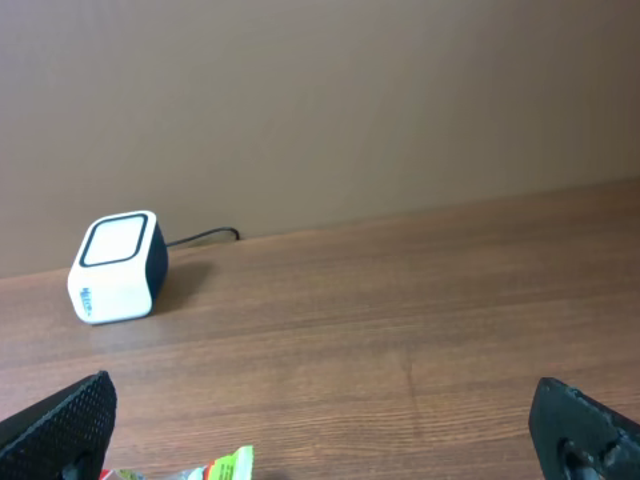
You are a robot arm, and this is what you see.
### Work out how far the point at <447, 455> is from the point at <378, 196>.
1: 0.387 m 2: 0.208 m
1

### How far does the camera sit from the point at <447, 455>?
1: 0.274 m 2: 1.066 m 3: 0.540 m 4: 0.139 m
1

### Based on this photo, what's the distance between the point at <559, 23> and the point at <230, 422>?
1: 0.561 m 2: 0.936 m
1

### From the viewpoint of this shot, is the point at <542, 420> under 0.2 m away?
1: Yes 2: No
1

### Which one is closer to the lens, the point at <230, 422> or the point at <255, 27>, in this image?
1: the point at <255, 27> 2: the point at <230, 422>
2

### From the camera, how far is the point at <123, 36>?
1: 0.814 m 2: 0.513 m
2

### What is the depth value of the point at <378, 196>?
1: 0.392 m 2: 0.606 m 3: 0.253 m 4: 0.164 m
2

